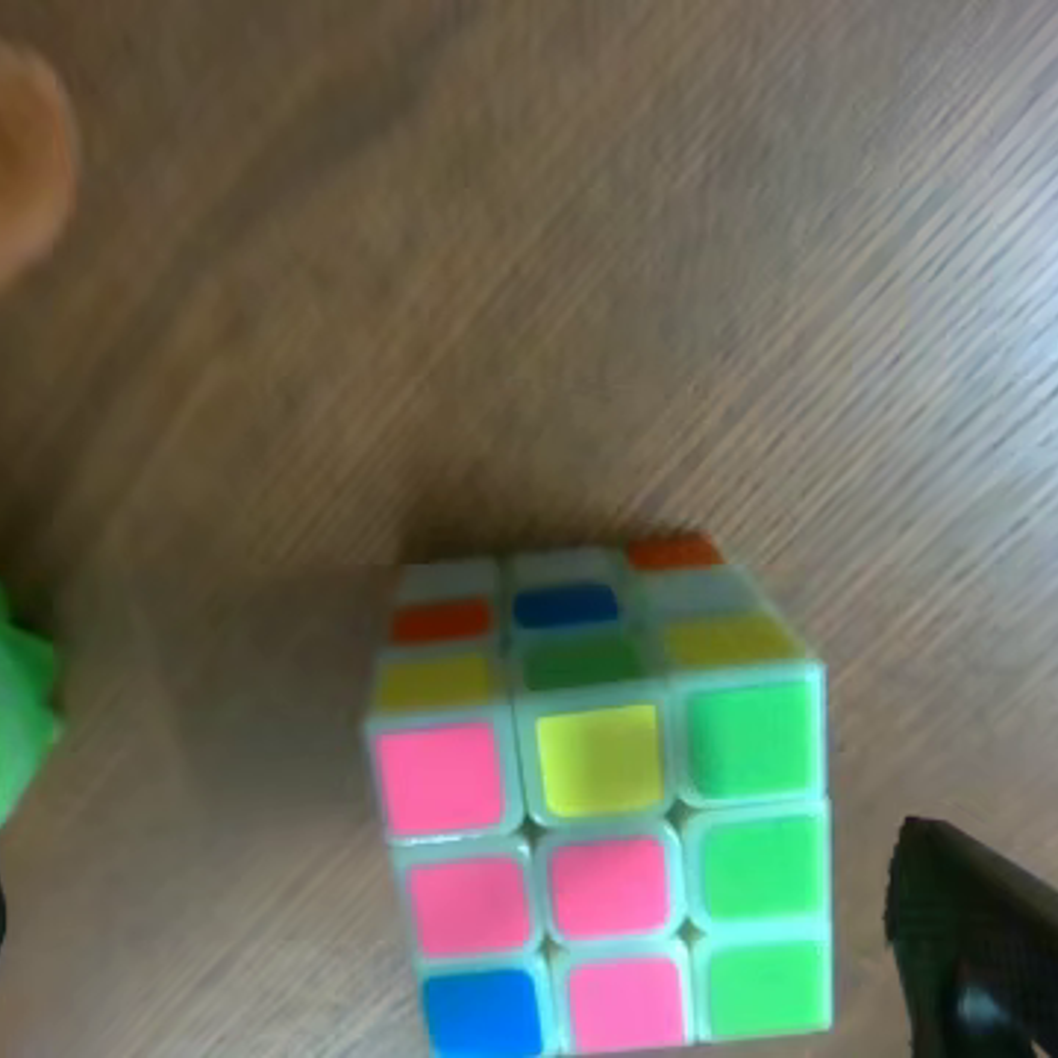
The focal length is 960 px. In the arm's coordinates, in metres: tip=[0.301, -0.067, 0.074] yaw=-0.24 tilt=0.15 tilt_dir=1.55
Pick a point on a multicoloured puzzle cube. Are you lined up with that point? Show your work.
Multicoloured puzzle cube: at (595, 724)
Going straight down, the gripper lands at: (426, 751)
Error right in the image: about 0.021 m
Error up in the image: about 0.004 m
Image right, in the arm's axes = (cos(yaw), sin(yaw)) = (cos(-0.24), sin(-0.24)) = (0.971, -0.238)
Image up, in the arm's axes = (-sin(yaw), cos(yaw)) = (0.238, 0.971)
Move = error right * image right + error up * image up = 0.021 * (0.971, -0.238) + 0.004 * (0.238, 0.971) = (0.021, -0.001) m
Target = tip + move = (0.301, -0.067) + (0.021, -0.001) = (0.322, -0.068) m
Length of the move = sqrt(0.021^2 + (-0.001)^2) = 0.021 m
Lined up (within 0.02 m)? 0.021 >= 0.02, so no
